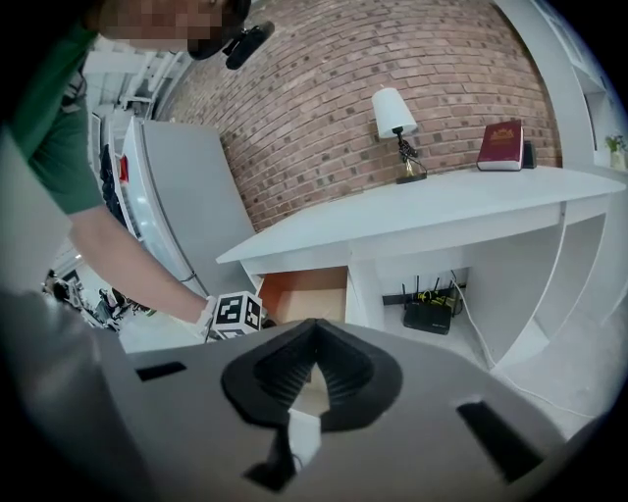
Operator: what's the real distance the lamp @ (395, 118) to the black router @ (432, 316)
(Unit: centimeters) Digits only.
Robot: 95.9
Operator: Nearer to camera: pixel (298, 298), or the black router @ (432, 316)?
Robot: pixel (298, 298)
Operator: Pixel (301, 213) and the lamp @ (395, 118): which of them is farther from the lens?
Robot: pixel (301, 213)
